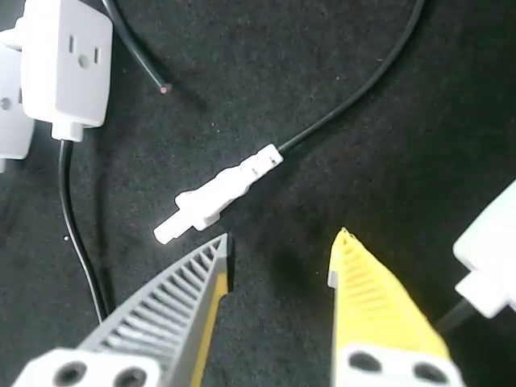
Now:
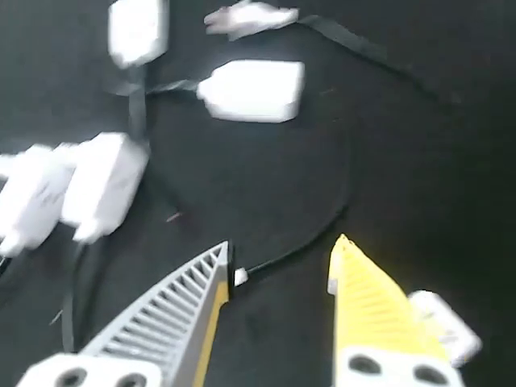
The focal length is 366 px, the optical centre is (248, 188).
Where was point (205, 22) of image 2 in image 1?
out of view
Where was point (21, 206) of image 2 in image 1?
out of view
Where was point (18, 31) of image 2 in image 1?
out of view
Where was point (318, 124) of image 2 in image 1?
out of view
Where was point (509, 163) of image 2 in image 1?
out of view
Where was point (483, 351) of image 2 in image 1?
out of view
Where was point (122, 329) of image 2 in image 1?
on the gripper
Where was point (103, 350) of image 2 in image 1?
on the gripper
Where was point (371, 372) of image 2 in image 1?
on the gripper
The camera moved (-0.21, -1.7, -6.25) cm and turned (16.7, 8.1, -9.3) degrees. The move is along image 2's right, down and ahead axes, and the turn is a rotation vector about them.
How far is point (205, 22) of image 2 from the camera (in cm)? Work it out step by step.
Match in image 1: out of view, so can't triangulate
Depth ≈ 27.0 cm
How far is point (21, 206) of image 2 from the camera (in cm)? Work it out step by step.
Match in image 1: out of view, so can't triangulate
Depth ≈ 21.2 cm
